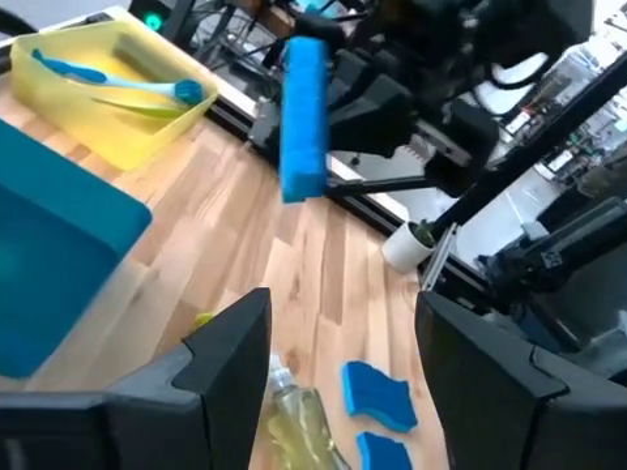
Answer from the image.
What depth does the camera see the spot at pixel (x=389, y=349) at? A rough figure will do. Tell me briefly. The z-distance from the camera to the spot at pixel (x=389, y=349) is 64 cm.
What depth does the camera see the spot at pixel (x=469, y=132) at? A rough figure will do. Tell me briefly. The z-distance from the camera to the spot at pixel (x=469, y=132) is 27 cm.
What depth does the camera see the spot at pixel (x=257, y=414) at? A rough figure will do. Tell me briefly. The z-distance from the camera to the spot at pixel (x=257, y=414) is 9 cm.
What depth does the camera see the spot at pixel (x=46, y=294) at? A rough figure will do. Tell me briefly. The z-distance from the camera to the spot at pixel (x=46, y=294) is 38 cm.
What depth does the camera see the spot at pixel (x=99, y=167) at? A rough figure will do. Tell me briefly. The z-distance from the camera to the spot at pixel (x=99, y=167) is 52 cm.
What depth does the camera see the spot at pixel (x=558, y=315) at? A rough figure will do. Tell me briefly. The z-distance from the camera to the spot at pixel (x=558, y=315) is 201 cm.
